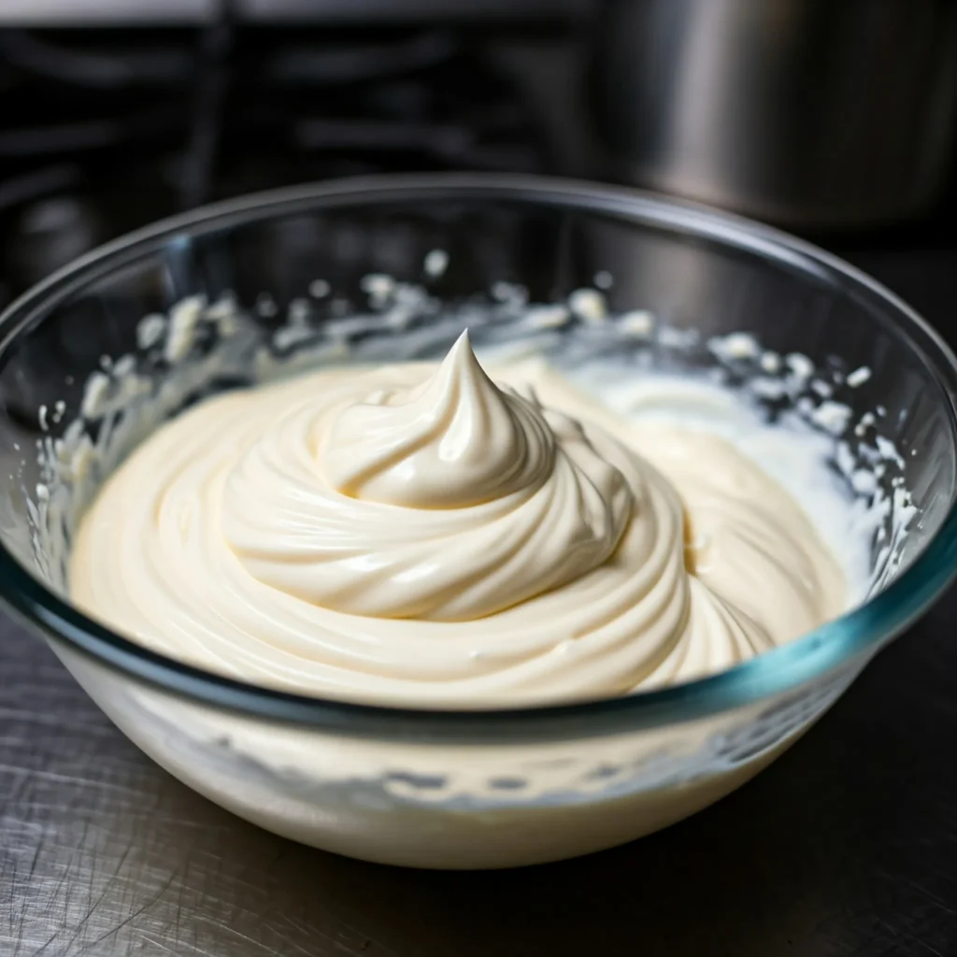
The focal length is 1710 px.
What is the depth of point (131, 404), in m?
0.477
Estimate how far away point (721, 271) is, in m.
0.494
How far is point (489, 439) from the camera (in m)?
0.393
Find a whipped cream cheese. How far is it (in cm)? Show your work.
Position in the image: (449, 542)
Edge pixels: (81, 524), (834, 559)
Size in pixels = √((834 − 81)² + (559 − 524)²) = 754 px
True size ≈ 17.5 cm
Distance = focal length × true size / size in pixels = 1710 × 17.5 / 754 = 39.7 cm
